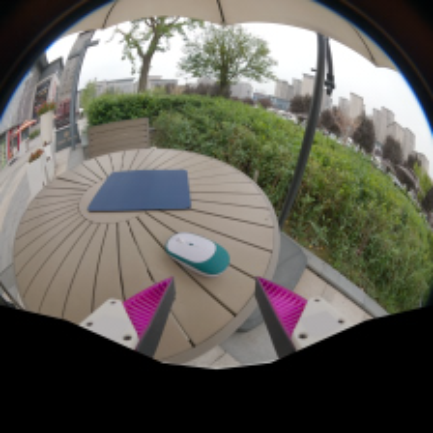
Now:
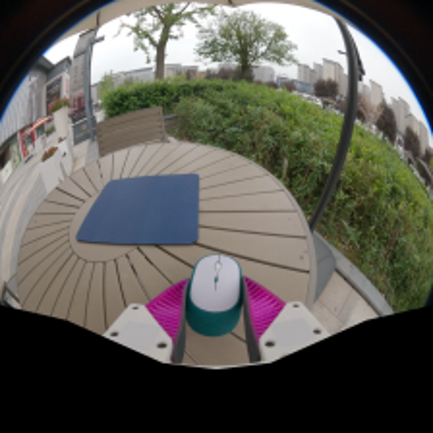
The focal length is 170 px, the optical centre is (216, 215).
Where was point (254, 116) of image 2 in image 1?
[228, 132]
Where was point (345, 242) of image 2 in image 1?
[315, 244]
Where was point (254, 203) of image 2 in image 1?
[230, 189]
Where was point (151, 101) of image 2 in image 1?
[132, 113]
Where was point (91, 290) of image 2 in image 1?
[105, 243]
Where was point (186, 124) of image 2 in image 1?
[164, 138]
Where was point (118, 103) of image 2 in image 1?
[102, 112]
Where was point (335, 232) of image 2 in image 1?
[304, 235]
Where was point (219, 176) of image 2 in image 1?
[203, 172]
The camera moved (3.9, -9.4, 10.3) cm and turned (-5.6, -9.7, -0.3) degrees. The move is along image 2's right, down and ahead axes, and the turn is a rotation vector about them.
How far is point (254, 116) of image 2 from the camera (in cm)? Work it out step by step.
In image 1: (228, 132)
Lens distortion: too large to triangulate
Estimated depth ~ 169.7 cm
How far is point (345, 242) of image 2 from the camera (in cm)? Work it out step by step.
In image 1: (315, 244)
Lens distortion: too large to triangulate
Estimated depth ~ 108.9 cm
